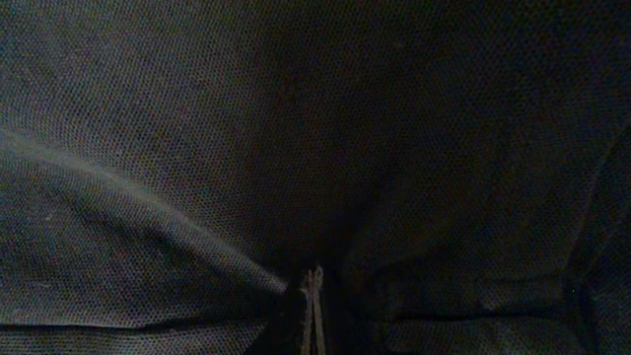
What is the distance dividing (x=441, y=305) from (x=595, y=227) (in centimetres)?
4.7

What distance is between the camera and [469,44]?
78 mm

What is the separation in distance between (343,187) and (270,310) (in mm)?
45

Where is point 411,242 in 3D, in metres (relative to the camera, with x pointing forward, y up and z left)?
(0.092, -0.019, -0.028)

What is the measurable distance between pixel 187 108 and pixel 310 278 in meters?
0.056

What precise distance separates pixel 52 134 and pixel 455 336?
0.437ft

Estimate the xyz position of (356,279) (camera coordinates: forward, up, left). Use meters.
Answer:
(0.098, -0.032, -0.013)

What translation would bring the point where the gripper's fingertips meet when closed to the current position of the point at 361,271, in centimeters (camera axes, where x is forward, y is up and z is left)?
(0.2, 0.6, -1.5)

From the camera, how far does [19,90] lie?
8.7cm

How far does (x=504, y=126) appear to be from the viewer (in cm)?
8.2

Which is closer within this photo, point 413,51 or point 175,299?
point 413,51

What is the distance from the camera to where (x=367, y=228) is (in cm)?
9.3

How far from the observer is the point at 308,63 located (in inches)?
3.19

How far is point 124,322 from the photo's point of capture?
0.102m

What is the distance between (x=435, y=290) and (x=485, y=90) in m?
0.059

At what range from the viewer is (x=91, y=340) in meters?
0.105

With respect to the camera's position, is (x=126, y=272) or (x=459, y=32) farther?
(x=126, y=272)

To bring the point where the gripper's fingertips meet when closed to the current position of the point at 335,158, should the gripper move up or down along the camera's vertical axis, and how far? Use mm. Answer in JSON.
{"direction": "up", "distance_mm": 40}

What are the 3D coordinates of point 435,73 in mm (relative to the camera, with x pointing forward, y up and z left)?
(81, 26, -31)

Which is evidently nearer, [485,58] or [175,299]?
[485,58]

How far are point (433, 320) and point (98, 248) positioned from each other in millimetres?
105

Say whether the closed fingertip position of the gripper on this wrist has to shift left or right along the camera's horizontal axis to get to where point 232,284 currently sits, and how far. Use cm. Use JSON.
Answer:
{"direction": "left", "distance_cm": 2.5}

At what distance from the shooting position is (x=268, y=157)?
0.088 m

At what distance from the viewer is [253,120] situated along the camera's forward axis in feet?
0.281

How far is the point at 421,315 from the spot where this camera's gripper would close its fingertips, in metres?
0.035
